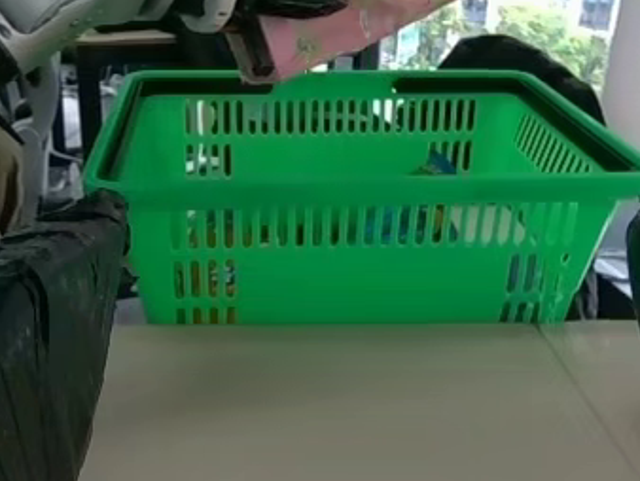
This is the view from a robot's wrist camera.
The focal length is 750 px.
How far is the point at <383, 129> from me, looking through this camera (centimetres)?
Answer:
I'd say 75.2 cm.
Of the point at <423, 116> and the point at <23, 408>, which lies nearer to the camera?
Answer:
Should be the point at <23, 408>.
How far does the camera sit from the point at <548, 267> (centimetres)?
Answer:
I'd estimate 55.4 cm.
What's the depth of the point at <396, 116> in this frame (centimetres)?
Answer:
The camera is 74.7 cm from the point at <396, 116>.
